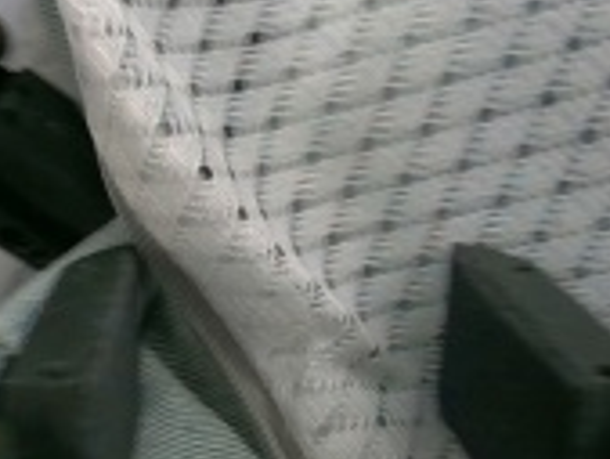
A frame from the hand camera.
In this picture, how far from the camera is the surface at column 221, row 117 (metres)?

0.108 m

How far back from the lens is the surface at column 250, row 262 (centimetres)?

11.3 cm

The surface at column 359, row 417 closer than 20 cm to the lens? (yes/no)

yes

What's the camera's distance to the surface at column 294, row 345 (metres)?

0.113 m

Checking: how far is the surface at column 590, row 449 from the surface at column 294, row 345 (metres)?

0.049 m

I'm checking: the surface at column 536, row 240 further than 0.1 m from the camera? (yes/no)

yes

